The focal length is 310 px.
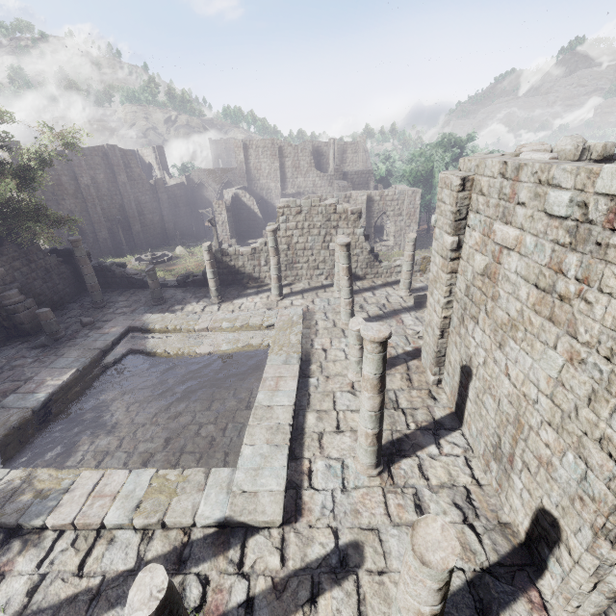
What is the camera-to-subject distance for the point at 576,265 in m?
4.72

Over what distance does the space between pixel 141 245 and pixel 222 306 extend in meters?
30.8

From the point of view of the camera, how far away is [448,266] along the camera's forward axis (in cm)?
844

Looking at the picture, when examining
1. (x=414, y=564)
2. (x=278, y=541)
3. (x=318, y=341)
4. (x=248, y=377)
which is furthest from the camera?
(x=318, y=341)

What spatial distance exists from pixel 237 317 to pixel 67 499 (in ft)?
29.9

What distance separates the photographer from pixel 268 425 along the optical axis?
8695mm

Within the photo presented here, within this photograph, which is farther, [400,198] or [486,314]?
[400,198]

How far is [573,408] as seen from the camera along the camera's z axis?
4.86m

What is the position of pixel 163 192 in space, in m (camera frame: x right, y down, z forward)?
(-19.89, -15.92, 42.28)

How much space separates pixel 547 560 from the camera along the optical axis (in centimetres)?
552

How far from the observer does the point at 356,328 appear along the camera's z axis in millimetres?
9859

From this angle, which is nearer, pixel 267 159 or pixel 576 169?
pixel 576 169

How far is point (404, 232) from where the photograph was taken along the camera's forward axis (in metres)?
29.7

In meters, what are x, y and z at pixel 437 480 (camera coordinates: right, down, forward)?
(3.13, 4.17, 7.44)

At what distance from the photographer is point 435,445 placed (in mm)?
8344

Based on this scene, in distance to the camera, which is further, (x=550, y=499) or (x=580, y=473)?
(x=550, y=499)

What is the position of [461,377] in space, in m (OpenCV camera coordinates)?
(4.33, 1.97, 8.68)

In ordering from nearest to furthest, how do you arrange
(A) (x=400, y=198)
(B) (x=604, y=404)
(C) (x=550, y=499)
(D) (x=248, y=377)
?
(B) (x=604, y=404) < (C) (x=550, y=499) < (D) (x=248, y=377) < (A) (x=400, y=198)

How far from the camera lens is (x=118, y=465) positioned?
332 inches

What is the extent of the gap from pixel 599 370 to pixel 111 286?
75.8 ft

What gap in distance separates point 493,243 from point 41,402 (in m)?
14.0

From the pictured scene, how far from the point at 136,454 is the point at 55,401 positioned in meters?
4.29

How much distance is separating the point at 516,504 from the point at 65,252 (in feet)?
77.6
